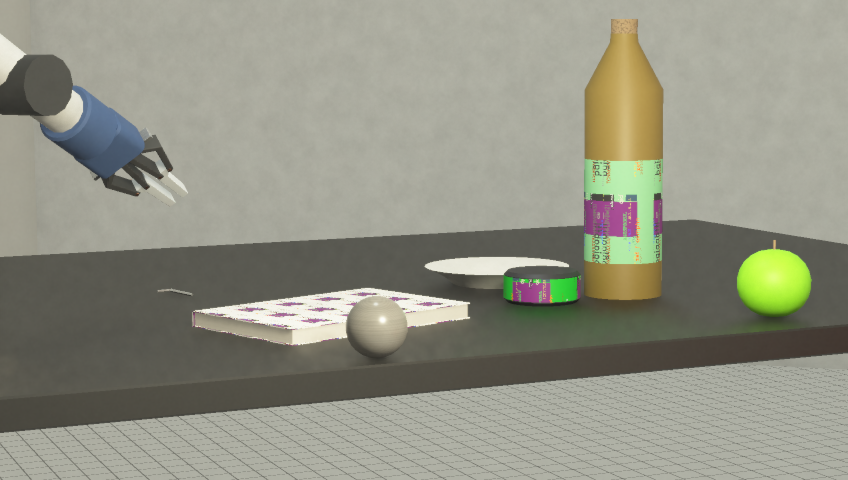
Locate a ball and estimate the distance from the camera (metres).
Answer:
(376, 327), 1.549 metres

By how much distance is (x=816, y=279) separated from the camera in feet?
6.840

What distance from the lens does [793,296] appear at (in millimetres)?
1769

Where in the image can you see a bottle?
[623, 172]

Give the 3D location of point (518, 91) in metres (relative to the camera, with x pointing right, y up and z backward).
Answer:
(0.280, 0.440, -5.134)

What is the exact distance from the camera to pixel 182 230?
5.524 meters

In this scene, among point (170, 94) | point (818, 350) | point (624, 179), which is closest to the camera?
point (818, 350)

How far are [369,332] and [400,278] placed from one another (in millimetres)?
571

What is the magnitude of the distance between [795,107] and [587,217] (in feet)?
10.125

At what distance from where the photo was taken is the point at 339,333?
5.537ft

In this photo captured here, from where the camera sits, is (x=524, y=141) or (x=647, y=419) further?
(x=524, y=141)

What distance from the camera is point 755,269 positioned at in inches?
69.94

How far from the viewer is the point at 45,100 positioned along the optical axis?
73.14 inches

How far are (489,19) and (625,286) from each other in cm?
328.7

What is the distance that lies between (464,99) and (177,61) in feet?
3.124

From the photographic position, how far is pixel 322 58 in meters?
5.314

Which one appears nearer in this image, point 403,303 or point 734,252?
point 403,303

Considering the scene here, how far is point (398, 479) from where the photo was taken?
371.0 centimetres

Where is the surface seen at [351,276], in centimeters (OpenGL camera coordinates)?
(-9.0, -4.5, -214.1)
